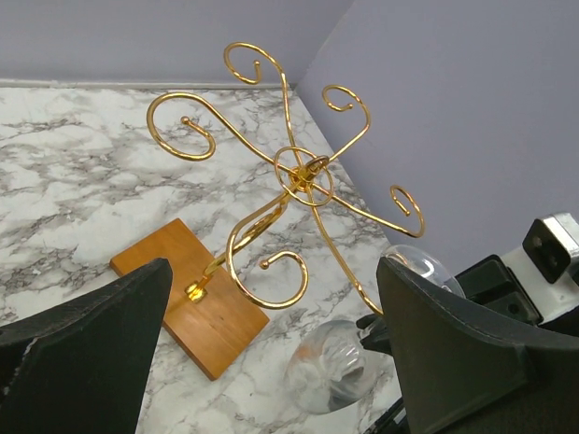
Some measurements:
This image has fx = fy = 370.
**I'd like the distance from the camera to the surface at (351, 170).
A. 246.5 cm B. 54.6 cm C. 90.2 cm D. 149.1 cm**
C. 90.2 cm

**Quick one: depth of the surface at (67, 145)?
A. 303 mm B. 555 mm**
B. 555 mm

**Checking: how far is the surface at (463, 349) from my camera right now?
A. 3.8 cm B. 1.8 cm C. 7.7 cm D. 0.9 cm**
C. 7.7 cm

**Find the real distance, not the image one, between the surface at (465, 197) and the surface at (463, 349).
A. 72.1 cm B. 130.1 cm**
A. 72.1 cm

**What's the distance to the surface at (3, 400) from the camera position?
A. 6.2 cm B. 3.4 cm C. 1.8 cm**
A. 6.2 cm

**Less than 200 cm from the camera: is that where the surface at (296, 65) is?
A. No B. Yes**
B. Yes

